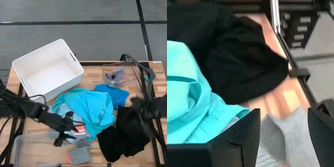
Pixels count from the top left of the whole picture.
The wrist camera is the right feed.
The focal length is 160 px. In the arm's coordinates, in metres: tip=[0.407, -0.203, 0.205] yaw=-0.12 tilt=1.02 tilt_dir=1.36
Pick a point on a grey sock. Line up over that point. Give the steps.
Grey sock: pixel (286, 141)
Spot straight below the gripper: (264, 164)
Gap right in the image ~ 0.042 m
Gap up in the image ~ 0.046 m
Image right, in the arm's axes = (cos(yaw), sin(yaw)) = (cos(-0.12), sin(-0.12)) = (0.993, -0.120)
Image up, in the arm's axes = (-sin(yaw), cos(yaw)) = (0.120, 0.993)
Move = gap right * image right + gap up * image up = 0.042 * (0.993, -0.120) + 0.046 * (0.120, 0.993) = (0.047, 0.041) m
Goal = tip + move = (0.407, -0.203) + (0.047, 0.041) = (0.454, -0.162) m
Length of the move = sqrt(0.047**2 + 0.041**2) = 0.062 m
Lined up before moving (within 0.02 m)? 0.062 >= 0.02, so no
